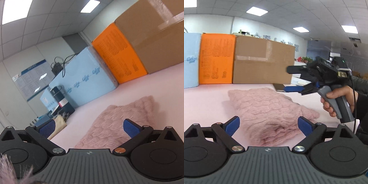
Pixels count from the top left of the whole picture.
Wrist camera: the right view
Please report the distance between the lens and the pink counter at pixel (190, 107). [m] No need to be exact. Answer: The depth is 0.24 metres.
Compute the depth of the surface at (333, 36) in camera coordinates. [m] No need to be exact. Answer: 4.07 metres or so.
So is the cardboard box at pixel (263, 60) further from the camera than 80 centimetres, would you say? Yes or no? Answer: no
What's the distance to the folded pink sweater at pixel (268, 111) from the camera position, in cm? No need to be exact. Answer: It's about 22 centimetres away.
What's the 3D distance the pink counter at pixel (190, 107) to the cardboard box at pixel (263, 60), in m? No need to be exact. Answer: 0.49 metres
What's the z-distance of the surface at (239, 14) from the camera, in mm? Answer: About 3077 millimetres from the camera.
